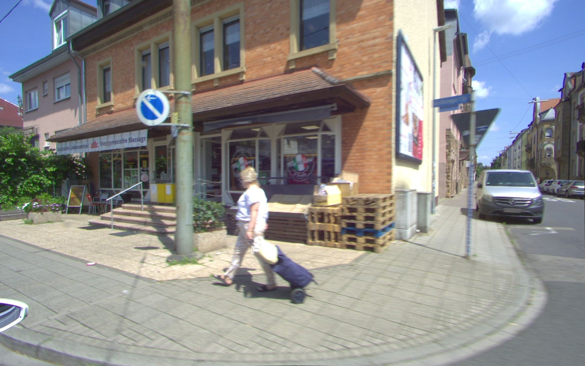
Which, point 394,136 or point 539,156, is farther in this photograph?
point 539,156

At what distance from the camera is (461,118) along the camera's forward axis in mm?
5655

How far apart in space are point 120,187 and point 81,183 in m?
2.03

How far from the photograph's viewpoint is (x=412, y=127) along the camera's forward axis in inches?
329

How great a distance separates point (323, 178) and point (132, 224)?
5.78 m

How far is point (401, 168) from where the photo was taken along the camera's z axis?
7452mm

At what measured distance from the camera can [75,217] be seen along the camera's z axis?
1153cm

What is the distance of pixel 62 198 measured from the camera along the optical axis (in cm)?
1296

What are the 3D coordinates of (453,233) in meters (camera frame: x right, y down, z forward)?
(4.36, 1.18, 8.11)

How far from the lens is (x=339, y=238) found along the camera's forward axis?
636 cm

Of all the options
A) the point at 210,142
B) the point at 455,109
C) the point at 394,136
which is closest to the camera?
the point at 455,109

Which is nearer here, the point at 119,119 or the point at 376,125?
the point at 376,125

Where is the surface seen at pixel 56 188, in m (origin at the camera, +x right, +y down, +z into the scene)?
(-10.52, -0.03, 13.30)

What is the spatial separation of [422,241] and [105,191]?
528 inches

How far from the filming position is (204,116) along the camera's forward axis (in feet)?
26.1

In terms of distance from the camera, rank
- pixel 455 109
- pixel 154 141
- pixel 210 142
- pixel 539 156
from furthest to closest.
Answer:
pixel 539 156, pixel 154 141, pixel 210 142, pixel 455 109

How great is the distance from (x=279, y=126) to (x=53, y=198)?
10.7m

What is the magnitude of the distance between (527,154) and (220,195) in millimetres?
88866

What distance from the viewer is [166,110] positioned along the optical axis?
17.2ft

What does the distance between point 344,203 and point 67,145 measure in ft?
39.8

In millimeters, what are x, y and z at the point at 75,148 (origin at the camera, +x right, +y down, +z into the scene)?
(-8609, -1540, 11848)

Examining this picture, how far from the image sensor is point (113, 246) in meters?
6.64
